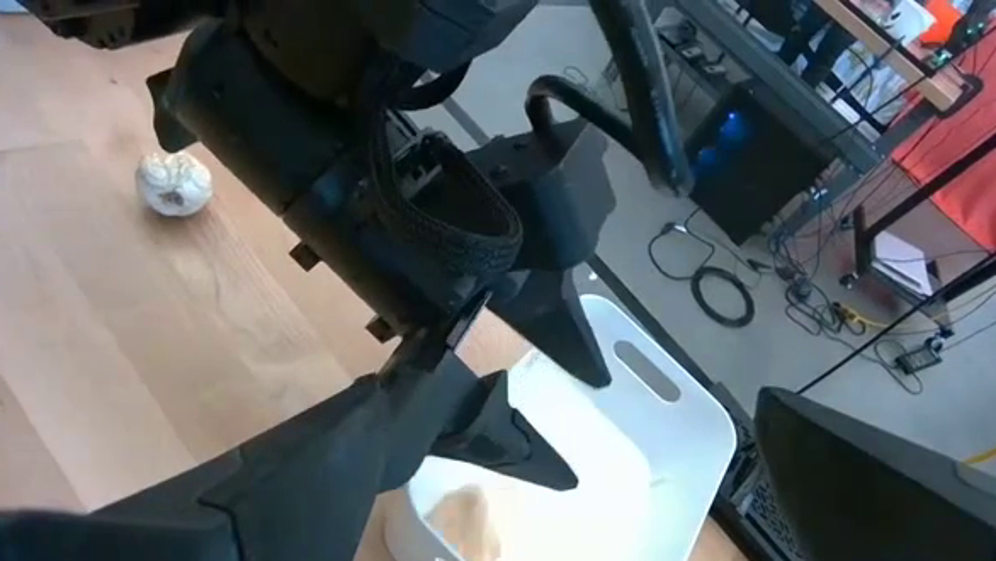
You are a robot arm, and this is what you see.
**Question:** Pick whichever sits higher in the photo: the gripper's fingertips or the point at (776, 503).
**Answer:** the gripper's fingertips

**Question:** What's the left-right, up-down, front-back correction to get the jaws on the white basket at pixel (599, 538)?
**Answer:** 3.4 cm right, then 20.8 cm down, then 18.6 cm forward

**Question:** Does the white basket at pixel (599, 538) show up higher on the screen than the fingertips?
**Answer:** no

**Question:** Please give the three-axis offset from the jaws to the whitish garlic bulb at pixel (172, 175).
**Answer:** 22.6 cm left, then 1.6 cm up, then 24.1 cm forward

